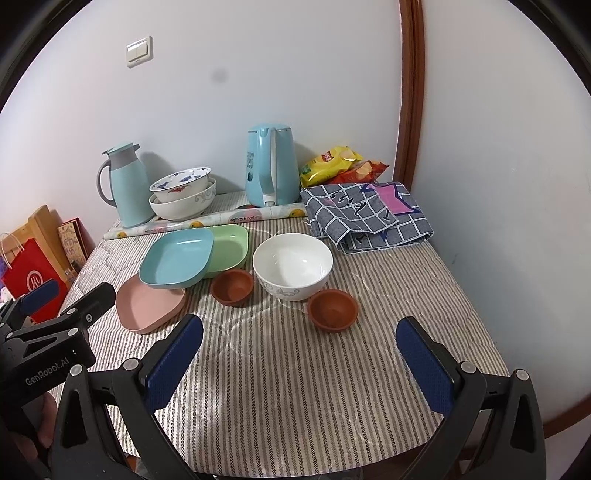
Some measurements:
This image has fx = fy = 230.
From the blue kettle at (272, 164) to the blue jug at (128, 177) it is 40.8 centimeters.
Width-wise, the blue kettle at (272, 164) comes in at 12.5 centimeters.
